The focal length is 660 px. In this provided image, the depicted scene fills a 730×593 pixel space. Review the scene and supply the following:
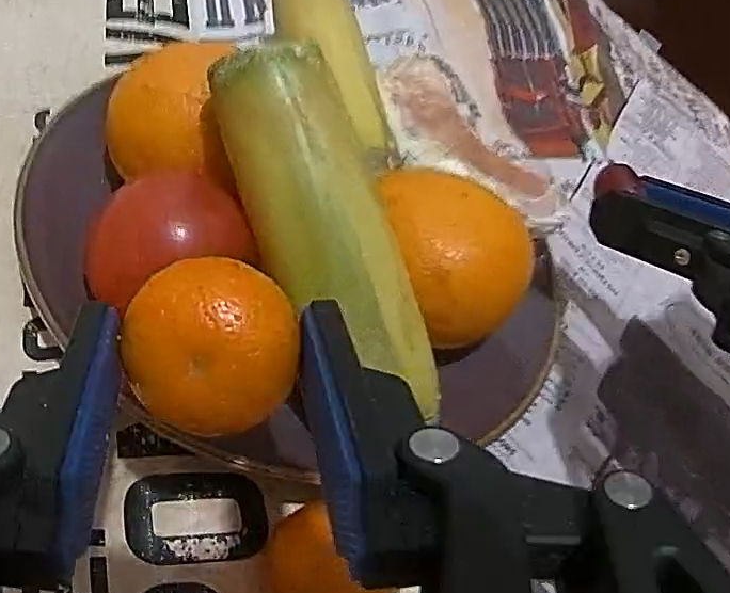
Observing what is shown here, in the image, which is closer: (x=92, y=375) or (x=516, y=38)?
(x=92, y=375)

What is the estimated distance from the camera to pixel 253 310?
0.116 meters

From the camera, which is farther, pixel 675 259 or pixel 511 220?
pixel 511 220

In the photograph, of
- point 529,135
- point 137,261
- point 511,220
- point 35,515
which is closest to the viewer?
point 35,515

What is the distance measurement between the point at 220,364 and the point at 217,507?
8.8 cm

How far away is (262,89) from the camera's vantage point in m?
0.157

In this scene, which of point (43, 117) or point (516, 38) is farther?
point (516, 38)

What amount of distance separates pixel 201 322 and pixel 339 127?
75 mm

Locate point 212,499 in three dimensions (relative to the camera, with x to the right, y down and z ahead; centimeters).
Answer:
(-4.1, 6.0, 18.0)

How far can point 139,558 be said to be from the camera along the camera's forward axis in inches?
6.43

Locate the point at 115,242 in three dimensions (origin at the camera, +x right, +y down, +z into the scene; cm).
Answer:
(-6.3, -1.3, 15.8)

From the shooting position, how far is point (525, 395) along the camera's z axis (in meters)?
0.206

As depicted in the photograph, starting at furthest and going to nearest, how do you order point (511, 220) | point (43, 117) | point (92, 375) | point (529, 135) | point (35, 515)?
point (529, 135) → point (43, 117) → point (511, 220) → point (92, 375) → point (35, 515)

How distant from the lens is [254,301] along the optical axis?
0.118 metres

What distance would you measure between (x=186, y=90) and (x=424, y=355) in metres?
0.106

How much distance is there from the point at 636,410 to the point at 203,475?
17.1cm

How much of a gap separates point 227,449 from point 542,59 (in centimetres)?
30.2

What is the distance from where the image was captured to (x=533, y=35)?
1.216 feet

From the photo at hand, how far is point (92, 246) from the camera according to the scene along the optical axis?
162 millimetres

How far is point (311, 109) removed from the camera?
0.160m

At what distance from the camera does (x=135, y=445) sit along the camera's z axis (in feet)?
0.586

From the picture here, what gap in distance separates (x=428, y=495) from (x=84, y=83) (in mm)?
238

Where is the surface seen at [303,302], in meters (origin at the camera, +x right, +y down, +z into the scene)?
(-0.015, 0.001, 0.161)
